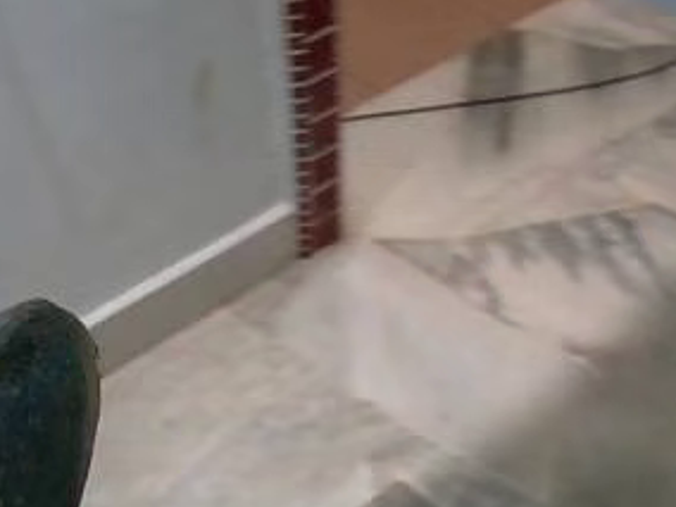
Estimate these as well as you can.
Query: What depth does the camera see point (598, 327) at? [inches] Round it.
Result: Close to 44 inches.
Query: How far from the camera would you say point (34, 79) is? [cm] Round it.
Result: Estimated at 86 centimeters.
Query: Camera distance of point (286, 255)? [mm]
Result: The camera is 1190 millimeters from point (286, 255).
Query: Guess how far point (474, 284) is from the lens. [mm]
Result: Looks like 1168 millimeters.
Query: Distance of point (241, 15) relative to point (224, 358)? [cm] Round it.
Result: Around 37 centimeters.
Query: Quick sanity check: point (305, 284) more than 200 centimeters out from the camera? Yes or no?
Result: no
